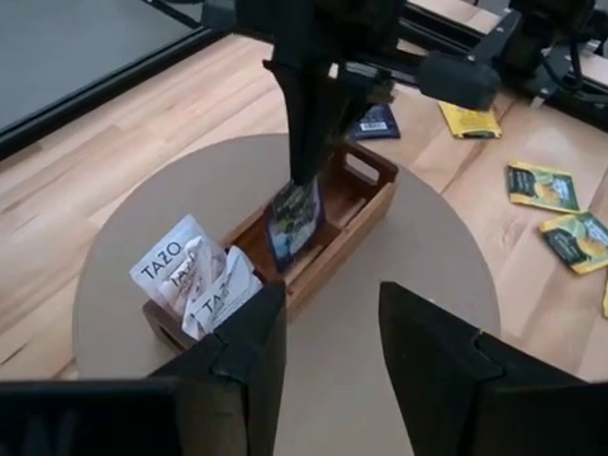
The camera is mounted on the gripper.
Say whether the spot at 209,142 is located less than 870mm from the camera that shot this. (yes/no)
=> Yes.
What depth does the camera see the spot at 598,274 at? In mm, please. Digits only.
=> 411
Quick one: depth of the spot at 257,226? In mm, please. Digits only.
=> 359
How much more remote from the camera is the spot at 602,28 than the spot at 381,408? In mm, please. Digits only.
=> 302
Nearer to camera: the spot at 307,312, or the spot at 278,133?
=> spot at 307,312
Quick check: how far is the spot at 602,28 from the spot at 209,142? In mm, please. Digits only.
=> 612
